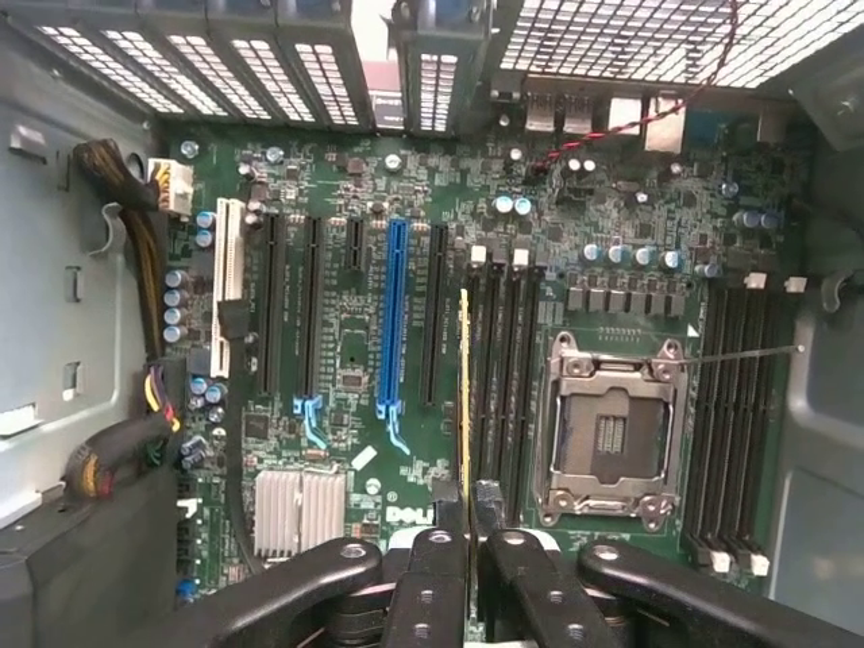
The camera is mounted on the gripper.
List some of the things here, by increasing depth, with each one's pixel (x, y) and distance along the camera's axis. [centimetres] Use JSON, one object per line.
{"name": "black cable bundle", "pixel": [101, 162], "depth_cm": 19.2}
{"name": "black cable bundle", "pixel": [93, 467], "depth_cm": 20.0}
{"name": "green motherboard", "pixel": [401, 293], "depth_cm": 25.9}
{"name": "silver heatsink", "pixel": [296, 512], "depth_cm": 26.7}
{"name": "silver CPU socket", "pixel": [608, 439], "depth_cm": 27.1}

